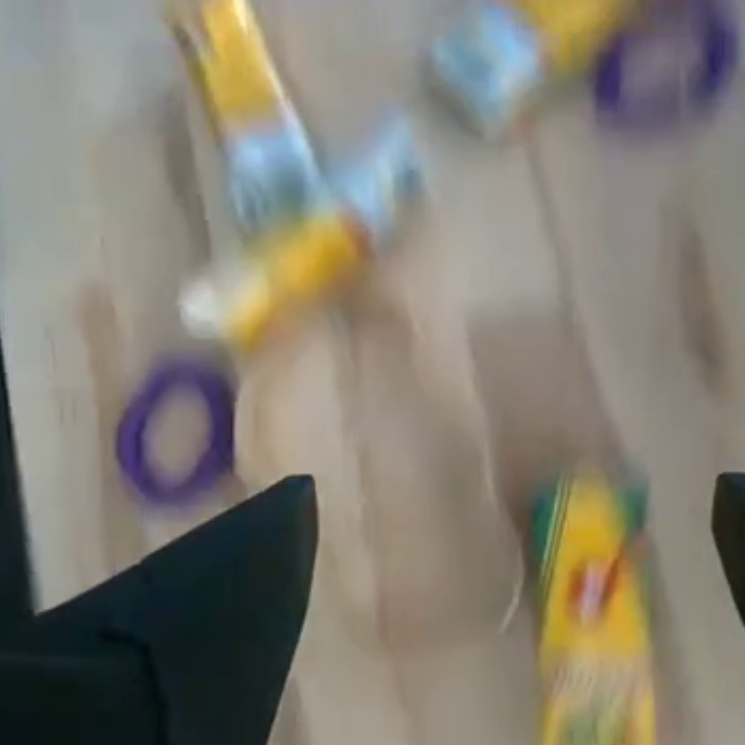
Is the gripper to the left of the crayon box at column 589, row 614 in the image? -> yes
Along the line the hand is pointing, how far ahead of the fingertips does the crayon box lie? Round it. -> 8 centimetres
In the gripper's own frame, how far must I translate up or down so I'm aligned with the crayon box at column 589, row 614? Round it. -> 9 centimetres down
